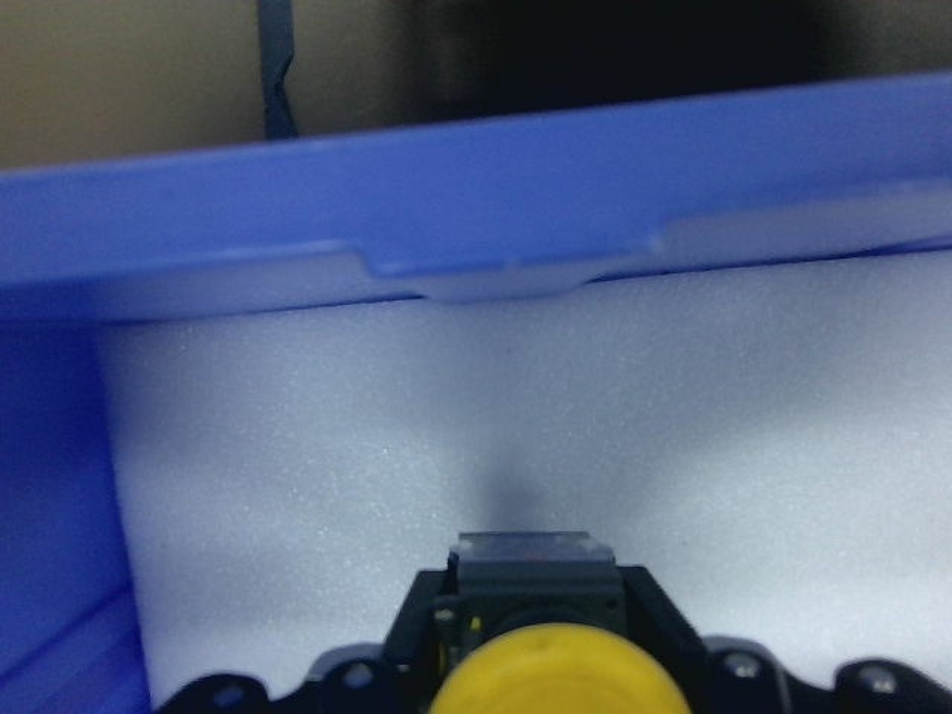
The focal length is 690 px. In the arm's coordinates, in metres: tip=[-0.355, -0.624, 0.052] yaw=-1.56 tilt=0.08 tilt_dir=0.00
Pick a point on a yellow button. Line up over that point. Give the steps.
Yellow button: pixel (554, 668)
Where the gripper would land: (522, 558)
Offset right in the picture ≈ 0.001 m
Offset up in the picture ≈ 0.009 m (as if seen from straight overhead; perspective puts the point's pixel below the landing spot)
Picture right, in the arm's axes = (cos(yaw), sin(yaw)) = (cos(-1.56), sin(-1.56)) = (0.011, -1.000)
Picture up, in the arm's axes = (-sin(yaw), cos(yaw)) = (1.000, 0.011)
Move = offset right · picture right + offset up · picture up = 0.001 · (0.011, -1.000) + 0.009 · (1.000, 0.011) = (0.009, -0.001) m
Target = tip + move = (-0.355, -0.624) + (0.009, -0.001) = (-0.346, -0.625) m
Length of the move = √(0.009² + (-0.001)²) = 0.009 m
Lined up already (within 0.02 m)? 0.009 < 0.02, so yes
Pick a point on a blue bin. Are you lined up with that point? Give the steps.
Blue bin: pixel (557, 201)
Where the gripper would land: (522, 558)
Offset right in the picture ≈ -0.001 m
Offset up in the picture ≈ 0.075 m
Picture right, in the arm's axes = (cos(yaw), sin(yaw)) = (cos(-1.56), sin(-1.56)) = (0.011, -1.000)
Picture up, in the arm's axes = (-sin(yaw), cos(yaw)) = (1.000, 0.011)
Move = offset right · picture right + offset up · picture up = -0.001 · (0.011, -1.000) + 0.075 · (1.000, 0.011) = (0.075, 0.002) m
Target = tip + move = (-0.355, -0.624) + (0.075, 0.002) = (-0.280, -0.622) m
Length of the move = √(0.075² + 0.002²) = 0.075 m
Lined up (within 0.02 m)? 0.075 ≥ 0.02, so no
